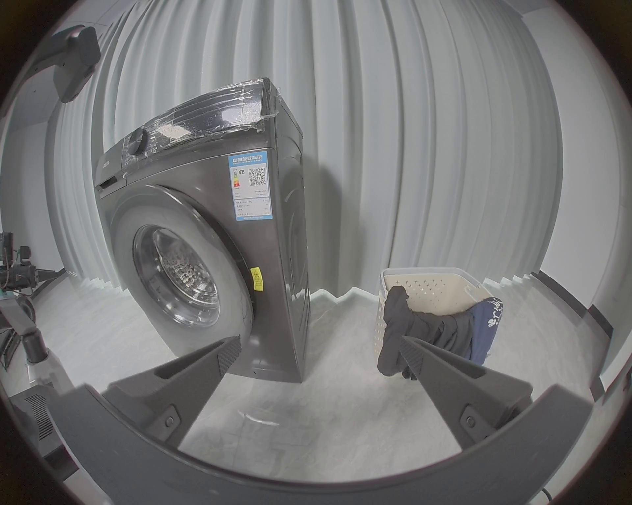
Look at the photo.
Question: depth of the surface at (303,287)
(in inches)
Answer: 23.1 in

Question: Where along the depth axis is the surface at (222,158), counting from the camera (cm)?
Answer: 23.9 cm

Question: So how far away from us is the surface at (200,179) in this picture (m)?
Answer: 0.254 m

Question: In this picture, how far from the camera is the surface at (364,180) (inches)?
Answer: 31.9 in

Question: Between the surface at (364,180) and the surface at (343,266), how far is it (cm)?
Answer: 46.5 cm

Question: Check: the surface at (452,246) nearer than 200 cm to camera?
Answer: Yes

